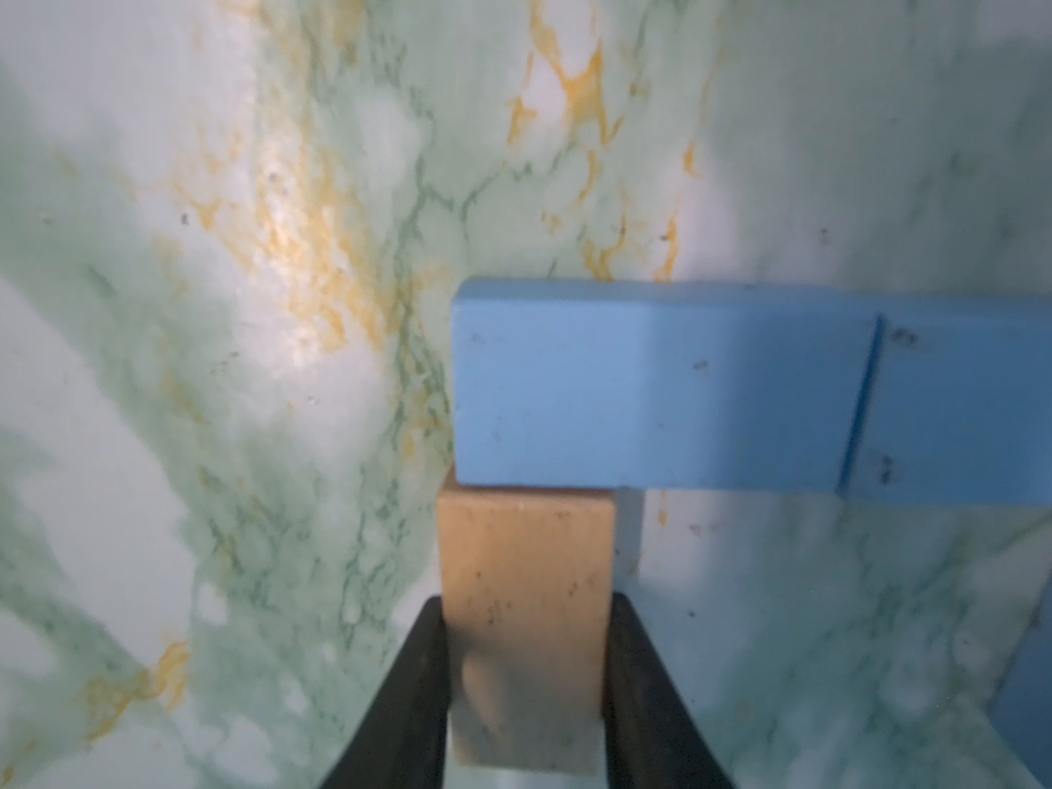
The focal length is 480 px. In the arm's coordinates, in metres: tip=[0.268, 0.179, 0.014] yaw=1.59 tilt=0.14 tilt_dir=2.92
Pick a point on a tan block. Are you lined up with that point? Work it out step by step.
Tan block: pixel (526, 584)
Where the gripper would land: (510, 624)
Error right in the picture ≈ 0.002 m
Error up in the picture ≈ 0.016 m
Picture right, in the arm's axes = (cos(yaw), sin(yaw)) = (cos(1.59), sin(1.59)) = (-0.019, 1.000)
Picture up, in the arm's axes = (-sin(yaw), cos(yaw)) = (-1.000, -0.019)
Move = error right × picture right + error up × picture up = 0.002 × (-0.019, 1.000) + 0.016 × (-1.000, -0.019) = (-0.016, 0.002) m
Target = tip + move = (0.268, 0.179) + (-0.016, 0.002) = (0.252, 0.181) m
Length of the move = √((-0.016)² + 0.002²) = 0.016 m
Lined up (within 0.02 m)? 0.016 < 0.02, so yes
